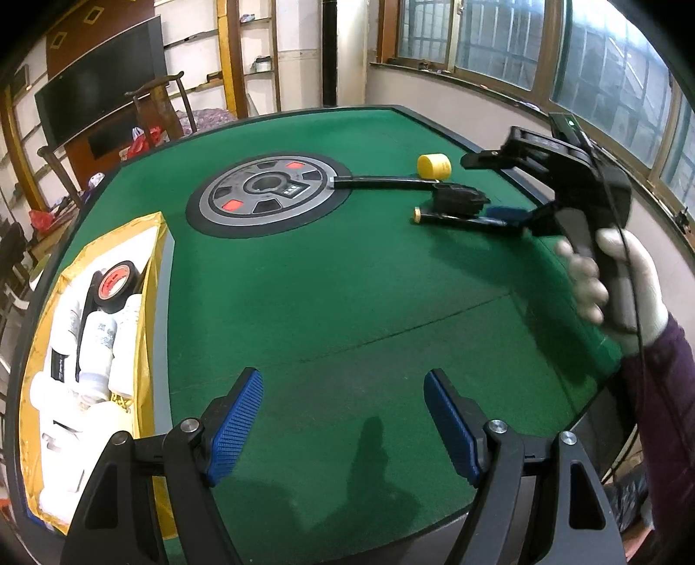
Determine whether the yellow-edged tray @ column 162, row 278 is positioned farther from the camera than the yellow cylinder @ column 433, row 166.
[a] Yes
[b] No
[b]
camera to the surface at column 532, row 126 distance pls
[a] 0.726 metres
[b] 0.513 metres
[a]
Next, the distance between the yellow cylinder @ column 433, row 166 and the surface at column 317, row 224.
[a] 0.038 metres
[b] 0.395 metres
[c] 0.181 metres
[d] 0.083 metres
[c]
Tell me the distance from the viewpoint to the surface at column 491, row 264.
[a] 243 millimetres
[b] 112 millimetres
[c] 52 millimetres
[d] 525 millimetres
[a]
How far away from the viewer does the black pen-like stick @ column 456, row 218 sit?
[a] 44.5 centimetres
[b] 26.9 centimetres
[b]
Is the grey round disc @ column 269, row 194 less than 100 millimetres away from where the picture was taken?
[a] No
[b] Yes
[a]
